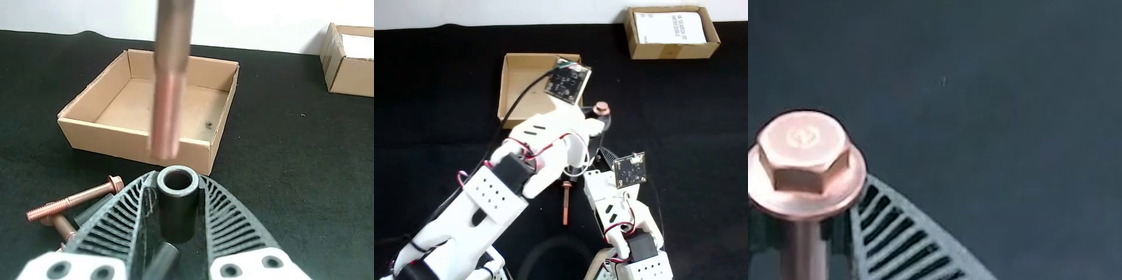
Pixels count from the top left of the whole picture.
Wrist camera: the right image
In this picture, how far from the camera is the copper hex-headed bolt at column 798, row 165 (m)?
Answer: About 0.102 m.
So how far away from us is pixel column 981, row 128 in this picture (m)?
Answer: About 0.378 m.
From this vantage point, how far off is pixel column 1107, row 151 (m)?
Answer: About 0.411 m.
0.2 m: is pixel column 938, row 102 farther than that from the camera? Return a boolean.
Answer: True
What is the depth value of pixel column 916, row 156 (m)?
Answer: About 0.349 m.
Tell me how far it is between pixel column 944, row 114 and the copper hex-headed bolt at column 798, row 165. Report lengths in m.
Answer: About 0.272 m.
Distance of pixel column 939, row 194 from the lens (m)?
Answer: About 0.344 m.
